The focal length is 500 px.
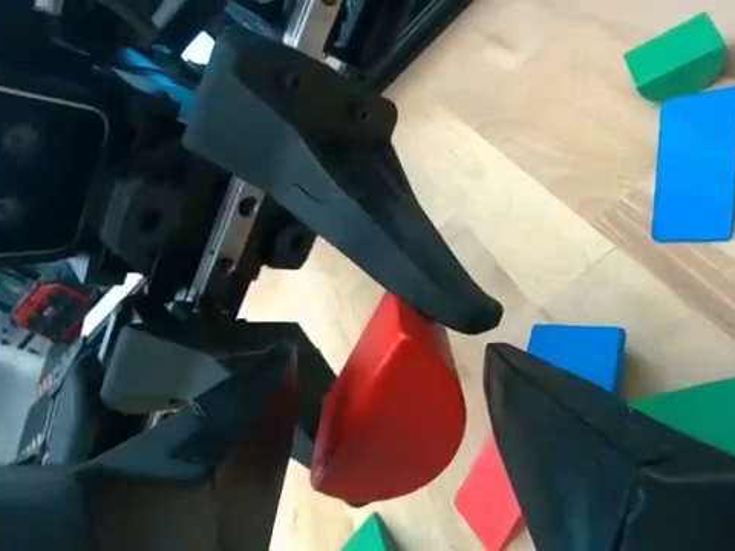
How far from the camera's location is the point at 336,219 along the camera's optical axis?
103mm

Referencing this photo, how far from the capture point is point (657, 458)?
5.9cm

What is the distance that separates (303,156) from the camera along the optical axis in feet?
0.349

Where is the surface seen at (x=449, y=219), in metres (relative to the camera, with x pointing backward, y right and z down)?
(-0.325, 0.053, -0.036)

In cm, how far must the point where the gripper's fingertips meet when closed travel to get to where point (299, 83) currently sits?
7.1

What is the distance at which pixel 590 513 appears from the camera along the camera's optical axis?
0.232 feet

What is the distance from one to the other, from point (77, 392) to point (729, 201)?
254mm

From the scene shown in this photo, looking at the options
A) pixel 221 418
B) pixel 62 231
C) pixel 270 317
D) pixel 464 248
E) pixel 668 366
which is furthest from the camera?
pixel 270 317

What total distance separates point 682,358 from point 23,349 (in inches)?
175.46

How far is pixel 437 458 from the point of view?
9.2cm

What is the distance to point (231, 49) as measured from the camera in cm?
10.6

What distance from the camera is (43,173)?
0.397 ft

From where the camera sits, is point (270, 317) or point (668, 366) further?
point (270, 317)

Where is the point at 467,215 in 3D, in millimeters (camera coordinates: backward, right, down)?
(-316, 63, -38)

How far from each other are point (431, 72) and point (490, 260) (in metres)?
0.223

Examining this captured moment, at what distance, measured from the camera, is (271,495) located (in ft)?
0.269

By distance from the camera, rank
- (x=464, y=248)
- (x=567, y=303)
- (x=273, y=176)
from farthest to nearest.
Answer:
(x=464, y=248) → (x=567, y=303) → (x=273, y=176)

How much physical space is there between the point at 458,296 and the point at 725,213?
0.178 meters

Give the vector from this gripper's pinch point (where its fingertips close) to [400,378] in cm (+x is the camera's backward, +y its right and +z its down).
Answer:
(2.5, -0.1, -0.3)

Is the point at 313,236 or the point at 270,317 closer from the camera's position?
the point at 313,236

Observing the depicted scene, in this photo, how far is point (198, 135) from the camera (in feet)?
0.367

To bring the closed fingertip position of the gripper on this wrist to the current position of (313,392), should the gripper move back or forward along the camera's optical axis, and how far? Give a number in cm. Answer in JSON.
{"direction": "forward", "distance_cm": 2.0}

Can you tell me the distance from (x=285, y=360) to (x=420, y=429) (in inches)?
1.08

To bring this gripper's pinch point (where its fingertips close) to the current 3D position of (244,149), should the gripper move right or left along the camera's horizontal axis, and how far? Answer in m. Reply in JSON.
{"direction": "left", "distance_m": 0.034}

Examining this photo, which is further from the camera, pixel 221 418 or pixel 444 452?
pixel 444 452

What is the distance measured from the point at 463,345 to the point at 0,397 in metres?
4.392

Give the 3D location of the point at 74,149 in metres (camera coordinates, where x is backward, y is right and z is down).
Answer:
(-0.125, -0.076, -0.033)
